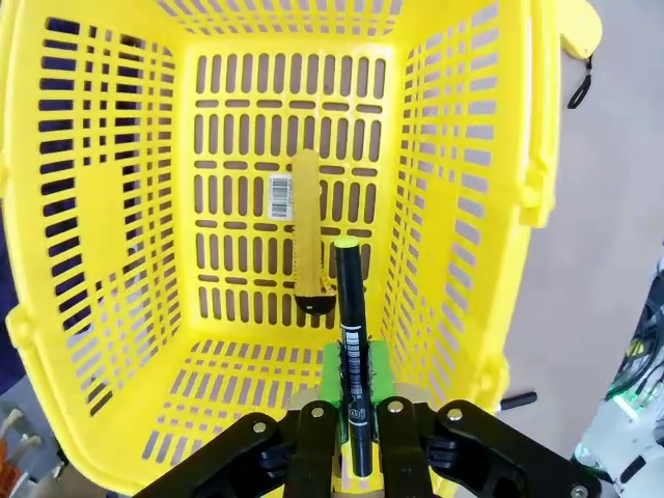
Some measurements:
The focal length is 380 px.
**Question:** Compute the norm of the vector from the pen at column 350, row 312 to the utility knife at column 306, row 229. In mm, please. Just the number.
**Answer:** 188

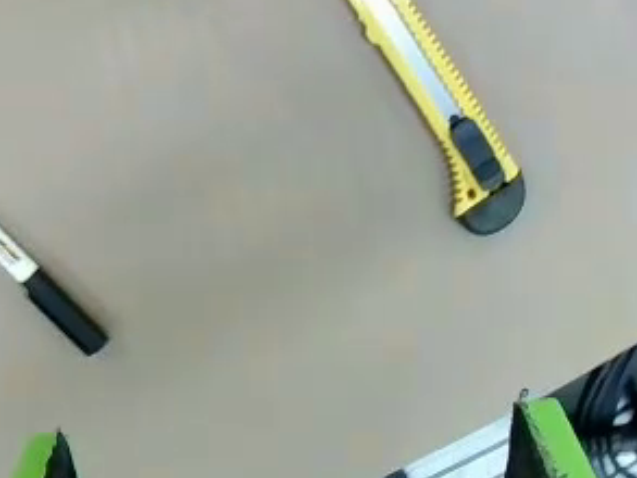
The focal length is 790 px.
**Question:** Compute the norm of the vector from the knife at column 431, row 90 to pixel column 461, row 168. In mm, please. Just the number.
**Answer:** 39

